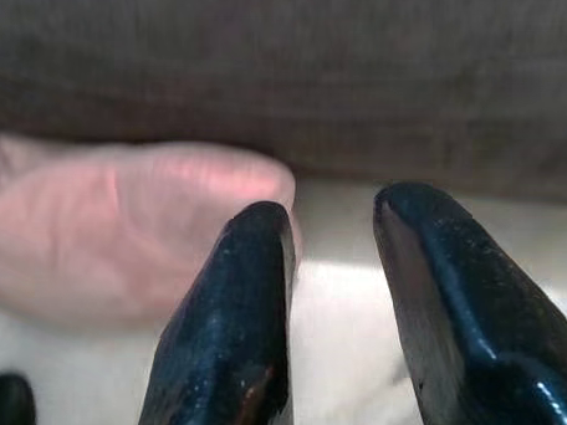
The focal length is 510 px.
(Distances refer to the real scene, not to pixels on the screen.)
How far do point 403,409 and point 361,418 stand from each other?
0.053 metres

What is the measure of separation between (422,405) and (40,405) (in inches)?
26.72

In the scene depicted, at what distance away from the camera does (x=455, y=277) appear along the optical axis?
0.064 metres

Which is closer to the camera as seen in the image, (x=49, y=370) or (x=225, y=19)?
(x=225, y=19)

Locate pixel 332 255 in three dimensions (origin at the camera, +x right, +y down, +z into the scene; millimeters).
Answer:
(65, 56, 672)

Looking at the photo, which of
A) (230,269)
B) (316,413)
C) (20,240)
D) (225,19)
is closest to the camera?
(230,269)

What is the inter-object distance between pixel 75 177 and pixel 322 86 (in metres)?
0.205

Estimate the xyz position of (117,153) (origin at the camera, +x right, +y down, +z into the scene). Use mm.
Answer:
(-126, -45, 376)

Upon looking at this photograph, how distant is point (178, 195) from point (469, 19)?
8.59 inches

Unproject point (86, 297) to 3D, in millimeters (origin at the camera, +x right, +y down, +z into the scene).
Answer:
(-158, 68, 402)

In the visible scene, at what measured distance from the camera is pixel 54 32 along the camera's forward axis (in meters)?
0.294

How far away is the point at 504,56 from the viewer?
11.30 inches

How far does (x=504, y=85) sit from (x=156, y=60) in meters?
0.210

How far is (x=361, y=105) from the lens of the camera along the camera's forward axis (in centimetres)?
31.6

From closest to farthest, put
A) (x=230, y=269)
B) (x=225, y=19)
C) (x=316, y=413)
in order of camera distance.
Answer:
(x=230, y=269), (x=225, y=19), (x=316, y=413)

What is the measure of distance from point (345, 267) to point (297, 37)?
425mm

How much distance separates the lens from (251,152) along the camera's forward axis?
1.211ft

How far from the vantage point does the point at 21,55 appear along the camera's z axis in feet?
0.999

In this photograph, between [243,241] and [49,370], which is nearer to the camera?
[243,241]

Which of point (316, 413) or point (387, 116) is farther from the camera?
point (316, 413)

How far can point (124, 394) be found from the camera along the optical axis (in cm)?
63.1

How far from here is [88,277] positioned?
1.277ft

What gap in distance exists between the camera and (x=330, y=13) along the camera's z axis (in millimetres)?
279
